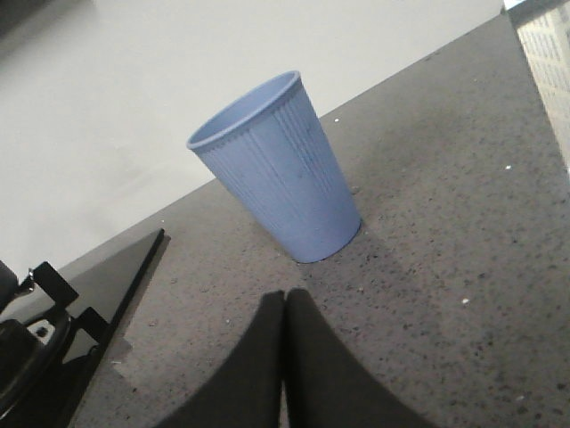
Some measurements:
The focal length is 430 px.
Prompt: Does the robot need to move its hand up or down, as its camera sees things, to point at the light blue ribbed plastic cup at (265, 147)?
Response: up

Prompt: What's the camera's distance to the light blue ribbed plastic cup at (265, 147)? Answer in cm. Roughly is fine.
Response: 24

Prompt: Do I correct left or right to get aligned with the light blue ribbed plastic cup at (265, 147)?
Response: left

